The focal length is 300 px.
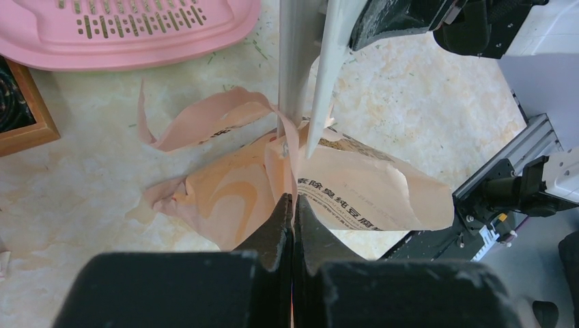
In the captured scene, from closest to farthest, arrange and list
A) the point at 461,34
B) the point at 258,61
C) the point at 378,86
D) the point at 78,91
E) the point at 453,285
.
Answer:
the point at 453,285, the point at 461,34, the point at 78,91, the point at 258,61, the point at 378,86

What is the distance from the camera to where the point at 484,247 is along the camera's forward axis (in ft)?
1.85

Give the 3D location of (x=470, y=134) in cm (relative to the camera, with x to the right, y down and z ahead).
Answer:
(36.3, -6.0, 60.3)

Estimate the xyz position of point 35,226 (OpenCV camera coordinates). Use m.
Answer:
(-0.274, 0.066, 0.309)

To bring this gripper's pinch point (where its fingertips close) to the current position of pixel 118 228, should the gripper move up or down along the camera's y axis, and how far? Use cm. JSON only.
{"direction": "down", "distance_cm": 5.5}

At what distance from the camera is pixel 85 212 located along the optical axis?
1.075 feet

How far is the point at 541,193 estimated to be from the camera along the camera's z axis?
45.2 cm

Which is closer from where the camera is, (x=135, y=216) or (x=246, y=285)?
(x=246, y=285)

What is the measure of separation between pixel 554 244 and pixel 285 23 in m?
0.83

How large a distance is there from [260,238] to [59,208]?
338 mm

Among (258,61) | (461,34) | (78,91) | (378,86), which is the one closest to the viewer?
(461,34)

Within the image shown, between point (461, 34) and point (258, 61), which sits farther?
point (258, 61)

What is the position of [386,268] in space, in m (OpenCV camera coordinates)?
(0.010, 0.012, 0.033)

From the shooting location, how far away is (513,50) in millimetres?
255

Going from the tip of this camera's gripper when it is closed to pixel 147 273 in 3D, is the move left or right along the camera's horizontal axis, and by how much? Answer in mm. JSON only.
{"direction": "left", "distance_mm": 16}

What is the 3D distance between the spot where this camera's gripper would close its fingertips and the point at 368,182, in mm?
60

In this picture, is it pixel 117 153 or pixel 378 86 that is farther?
pixel 378 86

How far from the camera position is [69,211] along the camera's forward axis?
32.2 cm

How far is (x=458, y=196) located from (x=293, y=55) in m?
0.55

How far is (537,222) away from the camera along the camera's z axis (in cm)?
64.1

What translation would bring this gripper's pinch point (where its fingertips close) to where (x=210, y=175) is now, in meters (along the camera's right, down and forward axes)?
(-0.100, -0.005, 0.204)

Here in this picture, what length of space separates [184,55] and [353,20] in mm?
253

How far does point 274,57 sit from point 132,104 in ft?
0.69

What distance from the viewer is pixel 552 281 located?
62.7 cm

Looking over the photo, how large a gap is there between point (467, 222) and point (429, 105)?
0.762ft

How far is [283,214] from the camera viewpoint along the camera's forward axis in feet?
0.38

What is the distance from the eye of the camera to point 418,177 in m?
0.20
